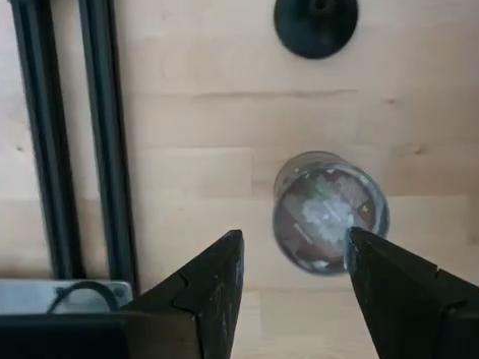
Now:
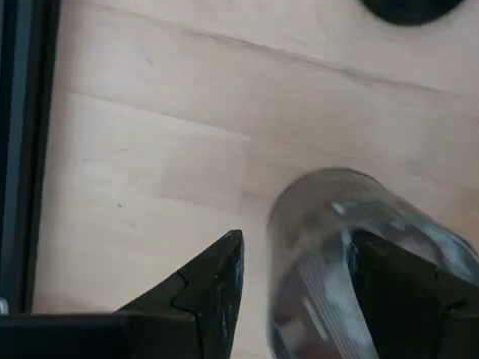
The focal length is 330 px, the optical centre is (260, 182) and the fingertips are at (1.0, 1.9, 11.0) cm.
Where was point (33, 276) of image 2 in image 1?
[137, 266]
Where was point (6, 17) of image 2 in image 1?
[98, 115]
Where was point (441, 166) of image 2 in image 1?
[373, 134]
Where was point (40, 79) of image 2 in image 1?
[120, 146]
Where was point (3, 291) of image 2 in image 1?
[125, 277]
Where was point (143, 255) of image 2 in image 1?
[202, 238]
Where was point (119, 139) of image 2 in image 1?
[172, 169]
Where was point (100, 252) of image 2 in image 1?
[175, 242]
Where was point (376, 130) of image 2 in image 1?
[325, 123]
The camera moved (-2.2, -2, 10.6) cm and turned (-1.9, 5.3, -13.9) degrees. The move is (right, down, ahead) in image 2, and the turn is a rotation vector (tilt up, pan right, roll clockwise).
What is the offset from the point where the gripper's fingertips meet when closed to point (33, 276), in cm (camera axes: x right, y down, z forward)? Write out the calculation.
Match in image 1: (137, 266)
Lens distortion: small
With the camera's turn undone = (137, 266) rotated by (1.9, -5.3, 13.9) degrees = (86, 221)
Parallax in y = 221 - 276 = -55 px
Pixels from centre = 221 - 182 = 39 px
Depth = (focal length * move down - pixels from centre * move ahead) / parallax = (330 * (-2) - 39 * 10.6) / (-55) = (-660 - 413.4) / (-55) = -1073.4 / (-55) = 19.5 cm
Right of the camera ≈ -13.6 cm
Down from the camera ≈ 5.6 cm
Offset = (right, down, depth) - fingertips = (-13.6, 5.6, 19.5) - (1.0, 1.9, 11.0) = (-14.6, 3.7, 8.5) cm
Is that point where the fingertips would close? no
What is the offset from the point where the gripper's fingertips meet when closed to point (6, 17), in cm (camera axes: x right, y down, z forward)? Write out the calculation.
Match in image 1: (98, 115)
Lens distortion: small
With the camera's turn undone = (98, 115) rotated by (1.9, -5.3, 13.9) degrees = (81, 57)
Parallax in x = 81 - 6 = 75 px
Pixels from centre = 81 - 260 = -179 px
Depth = (focal length * move right - pixels from centre * move ahead) / parallax = (330 * (-2.2) - (-179) * 10.6) / 75 = (-726 - (-1897.4)) / 75 = 1171.4 / 75 = 15.6 cm
Right of the camera ≈ -12.2 cm
Down from the camera ≈ -7.9 cm
Offset = (right, down, depth) - fingertips = (-12.2, -7.9, 15.6) - (1.0, 1.9, 11.0) = (-13.2, -9.8, 4.6) cm
Is that point where the fingertips would close? no
